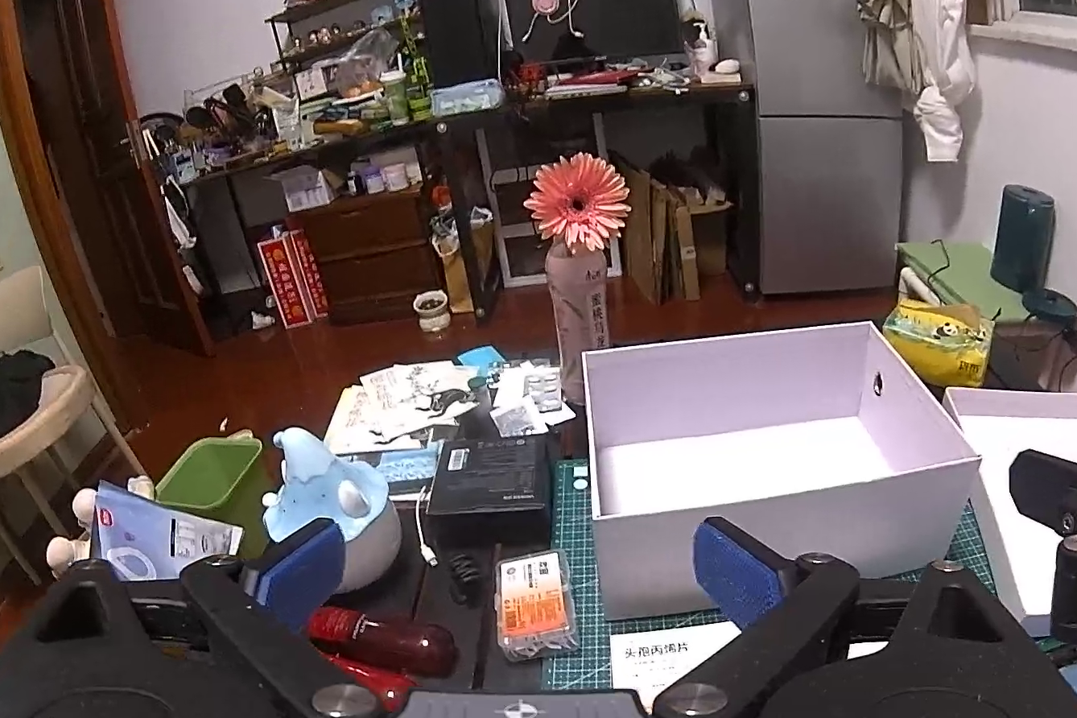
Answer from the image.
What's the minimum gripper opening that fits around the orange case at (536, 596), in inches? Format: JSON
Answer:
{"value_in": 2.2}
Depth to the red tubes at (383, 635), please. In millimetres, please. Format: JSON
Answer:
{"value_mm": 398}
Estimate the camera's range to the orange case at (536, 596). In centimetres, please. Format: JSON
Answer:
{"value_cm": 41.0}
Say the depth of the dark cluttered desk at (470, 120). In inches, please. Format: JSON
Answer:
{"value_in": 64.6}
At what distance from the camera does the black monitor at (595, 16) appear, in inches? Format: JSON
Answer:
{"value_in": 69.8}
